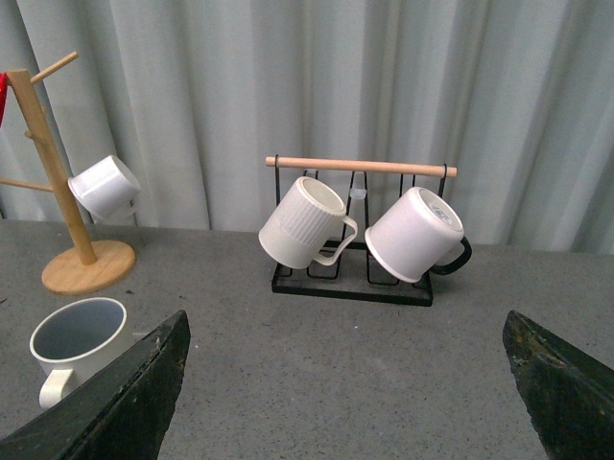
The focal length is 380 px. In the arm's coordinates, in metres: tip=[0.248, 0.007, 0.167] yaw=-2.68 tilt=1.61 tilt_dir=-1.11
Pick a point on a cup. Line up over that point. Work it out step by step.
Cup: at (305, 219)
Going straight down, the gripper lands: below the picture
Gap right in the picture ≈ -0.016 m
Gap up in the picture ≈ 0.341 m
Picture right, in the arm's axes = (cos(yaw), sin(yaw)) = (cos(-2.68), sin(-2.68)) = (-0.895, -0.445)
Picture up, in the arm's axes = (-sin(yaw), cos(yaw)) = (0.445, -0.895)
Move = gap right × picture right + gap up × picture up = -0.016 × (-0.895, -0.445) + 0.341 × (0.445, -0.895) = (0.166, -0.298) m
Goal = tip + move = (0.248, 0.007) + (0.166, -0.298) = (0.414, -0.291) m
Distance to move = √(0.166² + (-0.298)²) = 0.341 m
Lined up before the move (within 0.02 m)? 0.341 ≥ 0.02, so no
